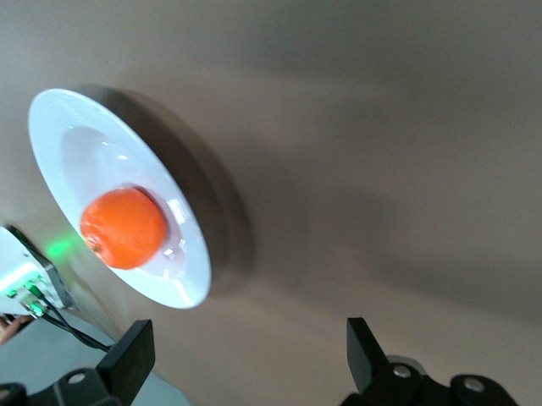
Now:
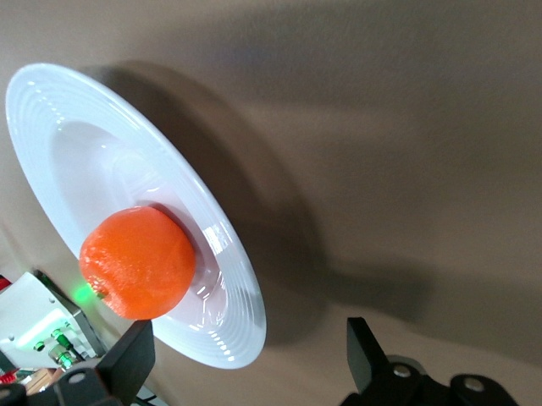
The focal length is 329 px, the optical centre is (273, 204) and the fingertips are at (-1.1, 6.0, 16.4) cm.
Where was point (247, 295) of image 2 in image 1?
[200, 257]
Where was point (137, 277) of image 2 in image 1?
[124, 239]
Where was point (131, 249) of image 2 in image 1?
[121, 219]
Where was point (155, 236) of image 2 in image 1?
[138, 211]
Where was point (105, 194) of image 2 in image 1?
[98, 176]
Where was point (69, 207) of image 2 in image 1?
[67, 182]
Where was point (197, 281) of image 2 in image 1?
[165, 244]
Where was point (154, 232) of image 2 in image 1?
[137, 208]
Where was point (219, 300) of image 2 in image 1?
[180, 260]
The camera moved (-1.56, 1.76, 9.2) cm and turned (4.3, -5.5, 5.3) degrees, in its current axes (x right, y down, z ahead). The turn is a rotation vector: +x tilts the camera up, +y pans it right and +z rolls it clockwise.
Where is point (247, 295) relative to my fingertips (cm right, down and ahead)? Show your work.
Same point in image 1: (200, 257)
Lens distortion: small, but the parallax is too slight for a reliable depth
Depth by eye ≈ 16.1 cm
Right of the camera = (x − centre x) × depth / focal length = (247 − 273) × 16.1 / 329 = -1.3 cm
Down from the camera = (y − centre y) × depth / focal length = (295 − 204) × 16.1 / 329 = 4.5 cm
Offset = (right, down, depth) − fingertips = (-1.3, 4.5, 16.1) − (-1.1, 6.0, 16.4) = (-0.2, -1.5, -0.3) cm
Is that point where the fingertips would close? maybe
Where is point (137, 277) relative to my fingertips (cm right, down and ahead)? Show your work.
Same point in image 1: (124, 239)
Lens distortion: small
Corrected for the turn = (124, 239) rotated by (-4.3, 5.5, -5.3) degrees = (164, 274)
Shift in x = 164 − 137 = 27 px
Pixels from centre = 164 − 273 = -109 px
Depth = (focal length × move right − pixels from centre × move ahead) / shift = (329 × (-1.56) − (-109) × 9.2) / 27 = (-513.24 − (-1002.8)) / 27 = 489.56 / 27 = 18.1 cm
Right of the camera = (x − centre x) × depth / focal length = (137 − 273) × 18.1 / 329 = -7.5 cm
Down from the camera = (y − centre y) × depth / focal length = (277 − 204) × 18.1 / 329 = 4.0 cm
Offset = (right, down, depth) − fingertips = (-7.5, 4.0, 18.1) − (-1.1, 6.0, 16.4) = (-6.4, -2.0, 1.7) cm
Is that point where the fingertips would close? no
